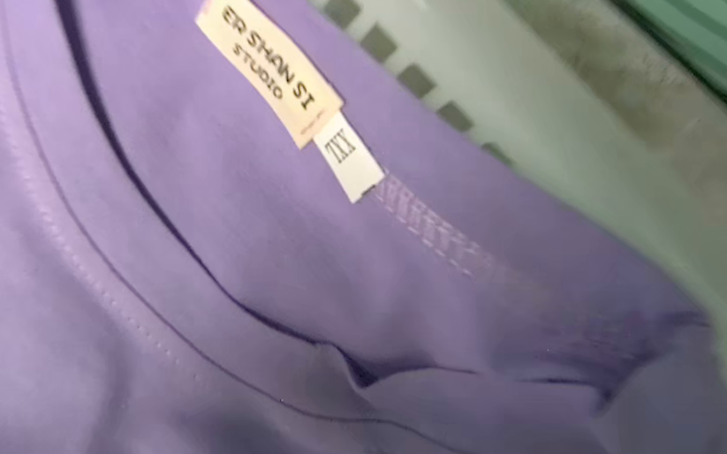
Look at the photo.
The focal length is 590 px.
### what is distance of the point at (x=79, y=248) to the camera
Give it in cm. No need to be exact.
14

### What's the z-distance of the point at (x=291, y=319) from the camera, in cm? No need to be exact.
17

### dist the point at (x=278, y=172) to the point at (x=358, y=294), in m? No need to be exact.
0.04

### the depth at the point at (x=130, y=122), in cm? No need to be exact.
15

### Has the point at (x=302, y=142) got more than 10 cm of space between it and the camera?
Yes

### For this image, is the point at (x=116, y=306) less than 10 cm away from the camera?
No

